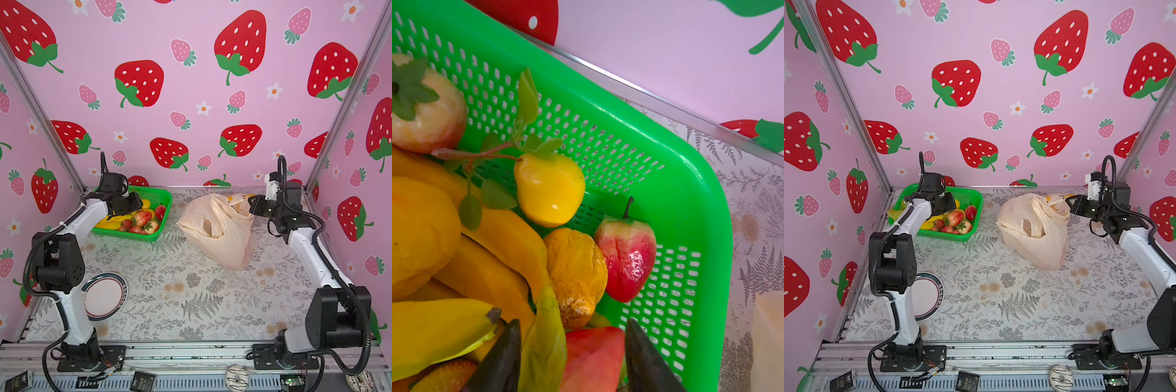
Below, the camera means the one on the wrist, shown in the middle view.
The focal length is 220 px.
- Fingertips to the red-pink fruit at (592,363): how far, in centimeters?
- approximately 3.6 cm
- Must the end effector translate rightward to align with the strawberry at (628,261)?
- yes
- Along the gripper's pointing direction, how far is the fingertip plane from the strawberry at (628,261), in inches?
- approximately 3.5 in
